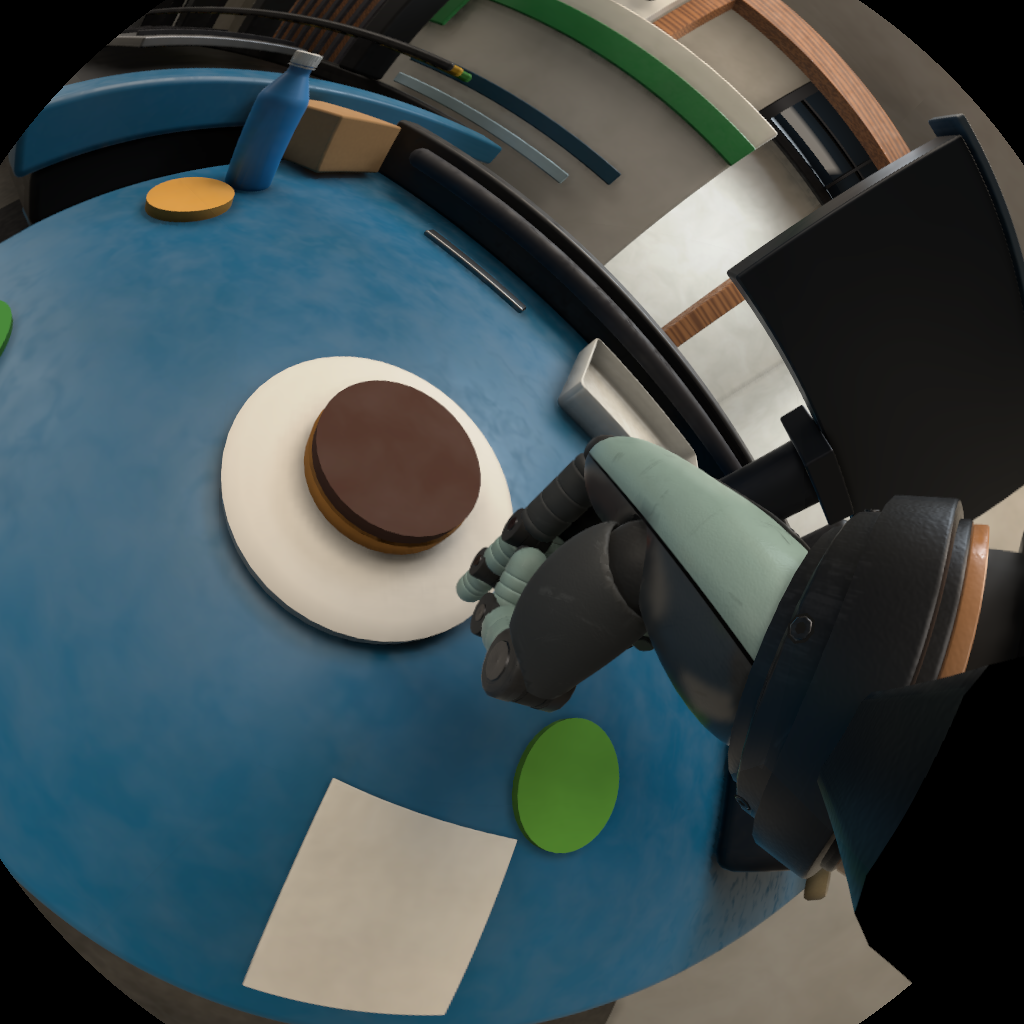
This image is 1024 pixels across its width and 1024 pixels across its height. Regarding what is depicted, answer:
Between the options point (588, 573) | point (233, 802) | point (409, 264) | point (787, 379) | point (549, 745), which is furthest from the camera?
point (787, 379)

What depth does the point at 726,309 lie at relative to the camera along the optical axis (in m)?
2.089

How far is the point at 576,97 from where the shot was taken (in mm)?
833

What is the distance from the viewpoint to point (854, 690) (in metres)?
0.023

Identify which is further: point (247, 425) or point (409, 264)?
point (409, 264)

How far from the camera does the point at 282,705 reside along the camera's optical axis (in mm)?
144

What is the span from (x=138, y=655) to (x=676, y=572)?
8.56 inches

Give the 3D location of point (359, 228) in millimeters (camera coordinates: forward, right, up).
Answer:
(349, -193, 359)

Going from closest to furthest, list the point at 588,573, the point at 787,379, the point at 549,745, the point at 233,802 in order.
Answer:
the point at 588,573 < the point at 233,802 < the point at 549,745 < the point at 787,379

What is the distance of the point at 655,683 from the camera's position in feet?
1.112

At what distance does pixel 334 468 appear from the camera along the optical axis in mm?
175

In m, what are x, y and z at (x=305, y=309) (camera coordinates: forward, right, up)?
(0.251, -0.176, 0.172)

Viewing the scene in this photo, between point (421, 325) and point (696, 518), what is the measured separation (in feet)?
1.175

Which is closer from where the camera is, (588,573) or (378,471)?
(588,573)

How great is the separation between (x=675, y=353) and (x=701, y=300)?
7.677 ft

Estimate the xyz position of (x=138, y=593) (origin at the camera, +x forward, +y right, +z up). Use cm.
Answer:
(11.4, -18.3, -4.0)

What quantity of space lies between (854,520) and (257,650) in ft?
0.723

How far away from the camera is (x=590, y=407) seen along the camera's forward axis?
0.423 m

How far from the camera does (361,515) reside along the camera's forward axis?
0.175 meters

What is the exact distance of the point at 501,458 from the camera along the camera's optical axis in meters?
0.330

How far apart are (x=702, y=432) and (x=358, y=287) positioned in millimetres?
587

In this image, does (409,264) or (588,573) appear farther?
(409,264)

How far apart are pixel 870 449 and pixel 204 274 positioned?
50.0 cm
